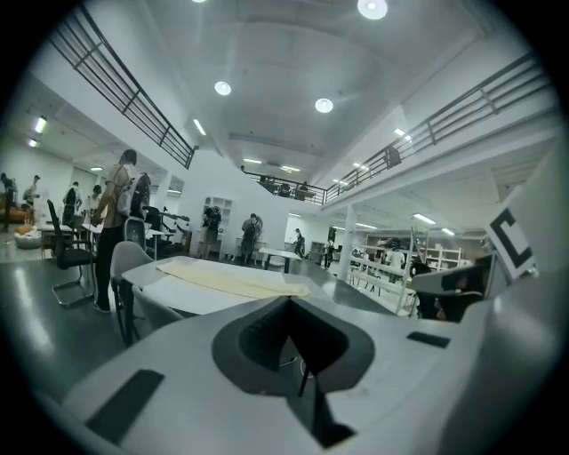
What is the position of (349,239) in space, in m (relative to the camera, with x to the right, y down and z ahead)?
(1.875, 0.323, 3.796)

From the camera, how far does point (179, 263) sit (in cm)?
79.3

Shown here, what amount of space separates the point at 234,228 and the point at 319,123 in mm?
5441

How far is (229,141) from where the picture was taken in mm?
6853

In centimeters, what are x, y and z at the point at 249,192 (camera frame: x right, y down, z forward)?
(-127.3, -123.1, 436.0)

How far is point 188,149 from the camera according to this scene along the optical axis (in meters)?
4.162

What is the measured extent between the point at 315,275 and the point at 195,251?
379.6 cm

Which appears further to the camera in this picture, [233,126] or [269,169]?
[269,169]

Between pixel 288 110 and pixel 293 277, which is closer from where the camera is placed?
pixel 293 277

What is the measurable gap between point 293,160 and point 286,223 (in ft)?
17.350

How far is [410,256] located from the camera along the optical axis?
1.814 m

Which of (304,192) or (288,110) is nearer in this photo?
(288,110)

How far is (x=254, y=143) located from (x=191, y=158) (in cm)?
387.6

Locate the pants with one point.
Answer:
(235, 279)

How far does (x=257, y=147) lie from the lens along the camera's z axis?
7.139 metres

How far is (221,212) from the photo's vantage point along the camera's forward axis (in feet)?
13.508

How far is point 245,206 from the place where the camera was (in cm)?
430.7

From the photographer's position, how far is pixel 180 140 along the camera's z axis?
12.066ft
